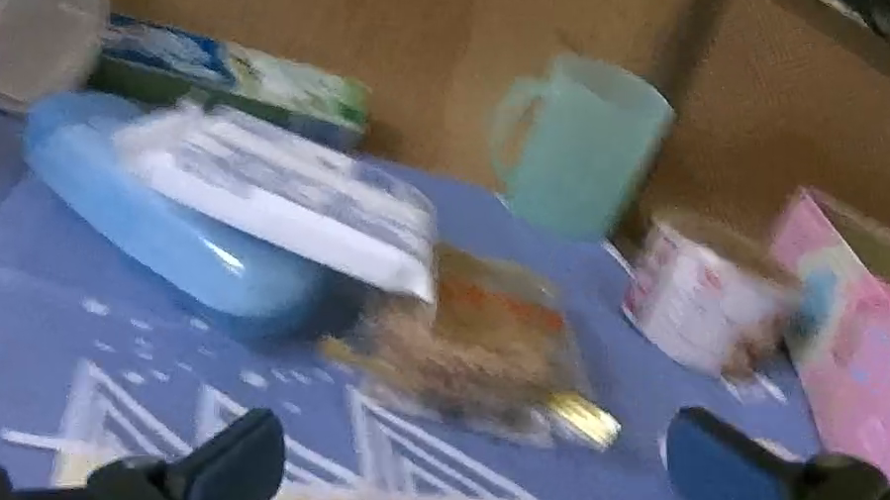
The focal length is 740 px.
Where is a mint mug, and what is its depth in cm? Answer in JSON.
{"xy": [596, 123], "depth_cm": 43.6}
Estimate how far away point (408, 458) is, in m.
0.209
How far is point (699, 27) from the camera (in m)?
0.513
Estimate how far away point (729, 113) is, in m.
0.539
